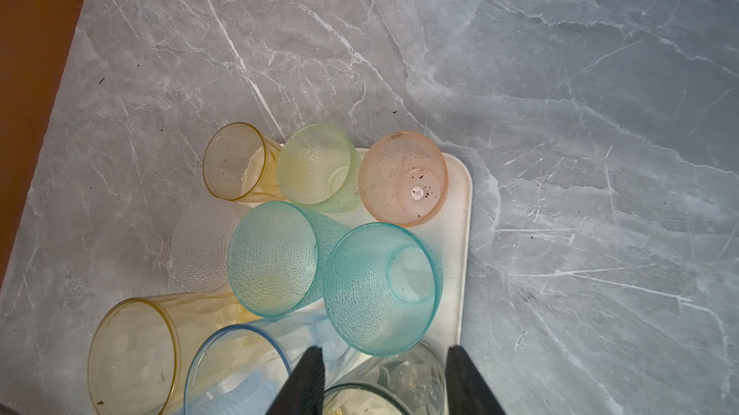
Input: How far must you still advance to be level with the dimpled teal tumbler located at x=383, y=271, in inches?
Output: Approximately 3.7 in.
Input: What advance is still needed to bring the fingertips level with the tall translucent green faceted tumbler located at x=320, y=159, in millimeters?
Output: Approximately 187 mm.
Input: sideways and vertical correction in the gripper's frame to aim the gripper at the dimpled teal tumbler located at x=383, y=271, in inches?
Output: Left by 0.1 in and down by 1.9 in.
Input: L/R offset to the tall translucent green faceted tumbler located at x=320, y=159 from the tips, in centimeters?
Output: Left by 5.7 cm.
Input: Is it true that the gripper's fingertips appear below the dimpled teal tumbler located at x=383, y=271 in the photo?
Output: Yes.
